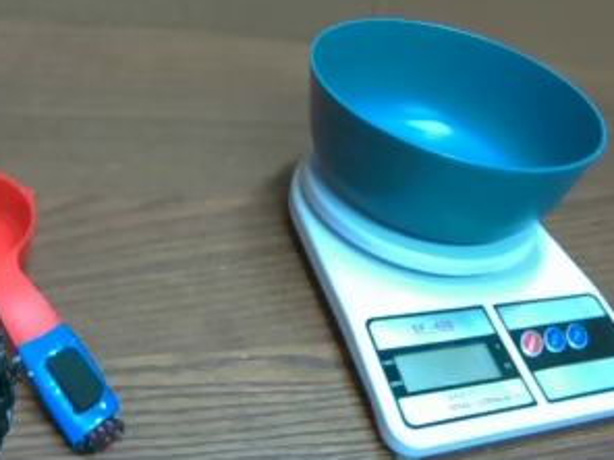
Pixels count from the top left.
Q: How wide is the blue bowl seen at (x=455, y=131), so I know how far to open the claw? In meters, please.
A: 0.136 metres
